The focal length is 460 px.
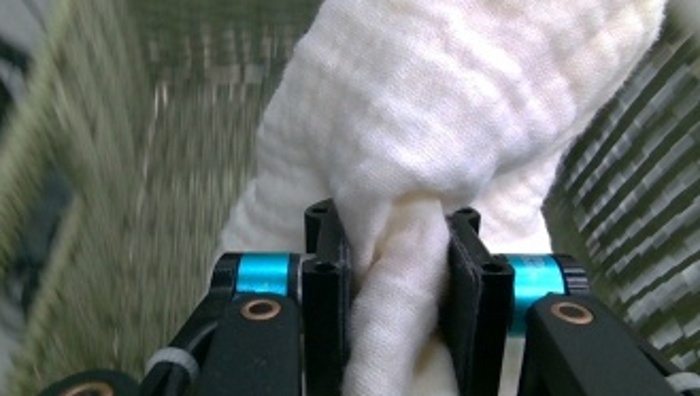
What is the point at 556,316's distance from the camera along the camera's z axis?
68mm

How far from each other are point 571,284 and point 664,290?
0.542 feet

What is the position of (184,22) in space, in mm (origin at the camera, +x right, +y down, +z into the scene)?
(-100, -106, 280)

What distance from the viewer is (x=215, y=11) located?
0.278 meters

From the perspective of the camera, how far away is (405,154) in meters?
0.088

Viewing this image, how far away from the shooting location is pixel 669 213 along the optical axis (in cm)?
20.3

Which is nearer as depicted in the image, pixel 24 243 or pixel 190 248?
pixel 24 243

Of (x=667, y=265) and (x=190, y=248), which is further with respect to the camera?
(x=190, y=248)

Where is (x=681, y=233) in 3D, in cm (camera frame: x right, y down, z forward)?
(14.1, 1.5, 19.7)

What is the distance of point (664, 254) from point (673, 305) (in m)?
0.022

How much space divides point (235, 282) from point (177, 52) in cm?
25.3

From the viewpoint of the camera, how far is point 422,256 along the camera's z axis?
90mm

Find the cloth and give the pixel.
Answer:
[467,96]

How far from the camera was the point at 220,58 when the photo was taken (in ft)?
0.992

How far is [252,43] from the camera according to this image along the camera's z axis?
0.297m

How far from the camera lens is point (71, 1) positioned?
0.171 metres

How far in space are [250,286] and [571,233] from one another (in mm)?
234

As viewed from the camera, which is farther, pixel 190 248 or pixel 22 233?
pixel 190 248
